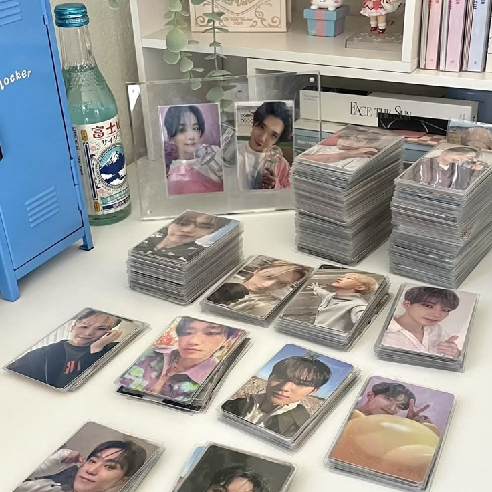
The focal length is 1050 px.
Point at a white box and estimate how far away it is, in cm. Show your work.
Position in the image: (382, 104)
Edge pixels: (301, 105), (477, 109)
Apparent size = sqrt((477 - 301)^2 + (109 - 105)^2) = 176 px
Actual size: about 18.1 cm
Depth = focal length * actual size / apparent size = 1050 * 18.1 / 176 = 108.0 cm
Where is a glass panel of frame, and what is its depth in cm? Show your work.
Position in the image: (218, 142)
Edge pixels: (137, 166), (320, 111)
Apparent size = sqrt((320 - 137)^2 + (166 - 111)^2) = 191 px
Actual size: about 19.3 cm
Depth = focal length * actual size / apparent size = 1050 * 19.3 / 191 = 106.1 cm
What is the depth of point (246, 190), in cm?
107.5
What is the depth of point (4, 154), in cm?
92.8
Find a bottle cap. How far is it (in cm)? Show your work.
Position in the image: (71, 15)
Edge pixels: (55, 15), (88, 16)
Apparent size = sqrt((88 - 55)^2 + (16 - 15)^2) = 33 px
Actual size: about 3.2 cm
Depth = focal length * actual size / apparent size = 1050 * 3.2 / 33 = 101.8 cm
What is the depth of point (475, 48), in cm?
100.8
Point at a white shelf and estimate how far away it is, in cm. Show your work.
Position in the image: (292, 46)
Edge pixels: (142, 38), (414, 62)
Apparent size = sqrt((414 - 142)^2 + (62 - 38)^2) = 273 px
Actual size: about 28.3 cm
Depth = focal length * actual size / apparent size = 1050 * 28.3 / 273 = 108.8 cm
